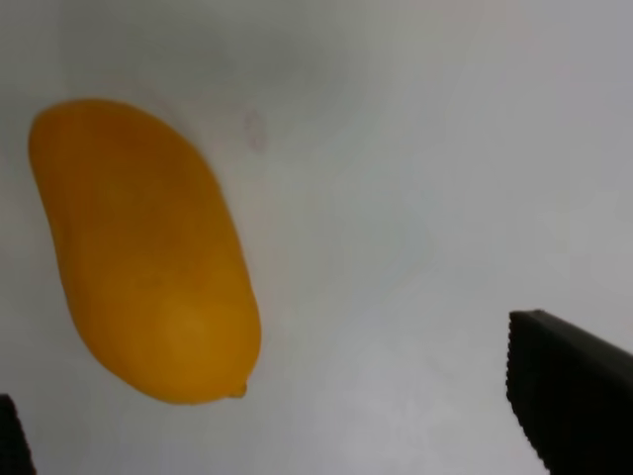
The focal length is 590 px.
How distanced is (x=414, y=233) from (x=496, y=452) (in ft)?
0.33

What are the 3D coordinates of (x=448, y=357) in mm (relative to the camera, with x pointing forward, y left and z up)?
(252, -57, -50)

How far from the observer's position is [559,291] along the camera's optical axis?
247 mm

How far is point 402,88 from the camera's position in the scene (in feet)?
0.80

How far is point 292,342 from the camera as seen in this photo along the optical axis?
25.3 centimetres

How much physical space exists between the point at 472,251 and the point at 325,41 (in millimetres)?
105

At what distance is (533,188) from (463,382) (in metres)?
0.09

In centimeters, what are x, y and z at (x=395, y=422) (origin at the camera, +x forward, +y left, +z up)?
(25.7, -3.5, -7.8)

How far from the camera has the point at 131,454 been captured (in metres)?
0.26

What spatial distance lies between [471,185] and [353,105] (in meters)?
0.06

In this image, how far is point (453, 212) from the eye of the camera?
245mm

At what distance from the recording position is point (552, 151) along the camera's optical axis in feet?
0.80

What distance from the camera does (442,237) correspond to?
0.806 ft

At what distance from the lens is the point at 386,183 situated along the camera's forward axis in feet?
0.80

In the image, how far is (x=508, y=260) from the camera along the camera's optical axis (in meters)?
0.25

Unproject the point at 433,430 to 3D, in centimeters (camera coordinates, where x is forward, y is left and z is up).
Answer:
(25.8, -5.2, -8.2)

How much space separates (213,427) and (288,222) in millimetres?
95

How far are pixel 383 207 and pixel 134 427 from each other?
0.471ft
